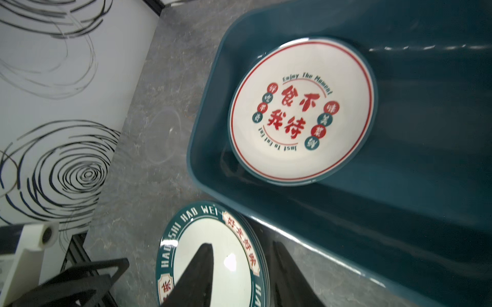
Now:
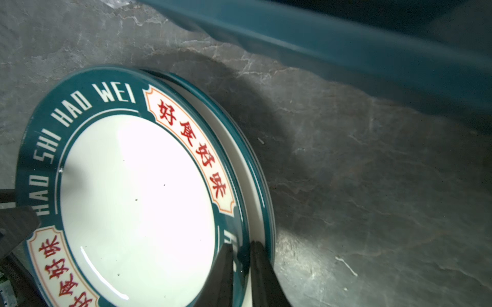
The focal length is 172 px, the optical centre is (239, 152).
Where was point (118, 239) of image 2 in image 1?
hidden
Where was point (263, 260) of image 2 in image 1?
on the gripper
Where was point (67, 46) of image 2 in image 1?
[170, 178]
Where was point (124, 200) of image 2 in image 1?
hidden
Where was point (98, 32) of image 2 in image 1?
[187, 174]
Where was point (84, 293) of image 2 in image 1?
out of view
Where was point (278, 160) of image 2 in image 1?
[270, 240]
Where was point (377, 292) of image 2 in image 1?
out of view
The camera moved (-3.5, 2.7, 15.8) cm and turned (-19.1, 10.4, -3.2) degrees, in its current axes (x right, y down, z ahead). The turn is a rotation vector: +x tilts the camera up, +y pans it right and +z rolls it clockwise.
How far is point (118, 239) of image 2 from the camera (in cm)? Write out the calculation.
Match in image 1: hidden, so can't triangulate
Depth ≈ 14.7 cm
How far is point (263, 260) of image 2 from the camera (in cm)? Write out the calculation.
Match in image 1: it moves with the camera, so can't triangulate
Depth ≈ 7.6 cm
